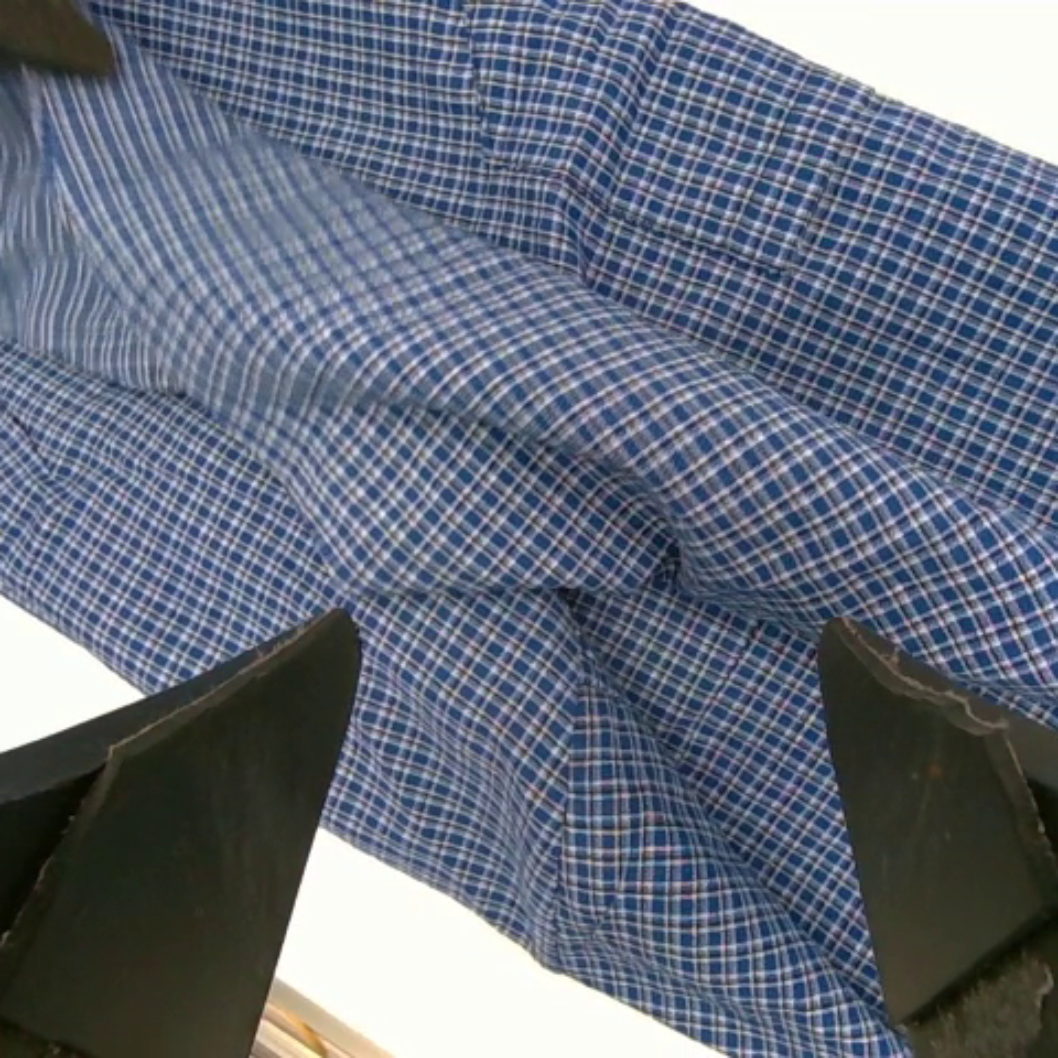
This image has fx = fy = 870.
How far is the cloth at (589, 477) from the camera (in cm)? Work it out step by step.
Physical span ≈ 27.5 cm
Edges: (423, 876), (770, 47)
Span in the image = √((770 − 423)² + (876 − 47)²) = 899 px
Distance = focal length × physical span ÷ span in the image = 870 × 27.5 ÷ 899 = 26.6 cm
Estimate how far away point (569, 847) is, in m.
0.244
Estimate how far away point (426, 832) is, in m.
0.275
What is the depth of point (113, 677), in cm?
32.5
